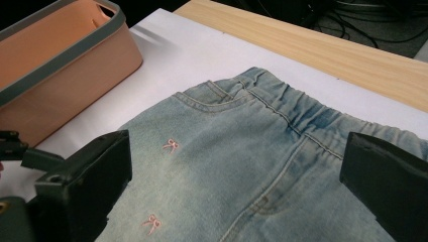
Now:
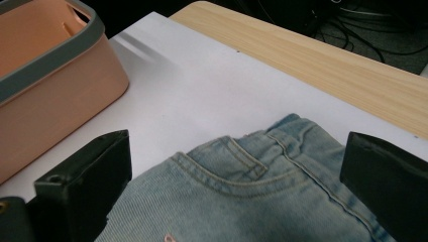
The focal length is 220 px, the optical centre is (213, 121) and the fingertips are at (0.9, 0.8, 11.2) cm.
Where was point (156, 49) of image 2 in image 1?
[163, 36]
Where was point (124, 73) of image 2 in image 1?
[139, 52]
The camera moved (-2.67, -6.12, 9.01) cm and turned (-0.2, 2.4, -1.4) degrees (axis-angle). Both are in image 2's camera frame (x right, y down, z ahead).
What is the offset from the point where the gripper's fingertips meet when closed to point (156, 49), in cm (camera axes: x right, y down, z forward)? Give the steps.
In image 1: (163, 36)
Lens distortion: small, but the parallax is too slight for a reliable depth
Estimated depth ≈ 31.7 cm
Right of the camera = (x − centre x) × depth / focal length = (156 − 213) × 31.7 / 220 = -8.2 cm
Down from the camera = (y − centre y) × depth / focal length = (49 − 121) × 31.7 / 220 = -10.4 cm
From the fingertips = (right, down, depth) − fingertips = (-8.2, -10.4, 31.7) − (0.9, 0.8, 11.2) = (-9.1, -11.2, 20.5) cm
Between the fingers? no
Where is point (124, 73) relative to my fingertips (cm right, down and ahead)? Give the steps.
In image 1: (139, 52)
Lens distortion: small
Without the rotation = (139, 52) rotated by (0.2, -2.4, 1.4) degrees = (130, 48)
Parallax in y = 48 − 73 = -25 px
Pixels from centre = 48 − 121 = -73 px
Depth = (focal length × move down − pixels from centre × move ahead) / parallax = (220 × (-6.12) − (-73) × 9.01) / (-25) = (-1346.4 − (-657.73)) / (-25) = -688.67 / (-25) = 27.5 cm
Right of the camera ≈ -11.1 cm
Down from the camera ≈ -6.2 cm
From the fingertips = (right, down, depth) − fingertips = (-11.1, -6.2, 27.5) − (0.9, 0.8, 11.2) = (-12.0, -7.0, 16.3) cm
Between the fingers? no
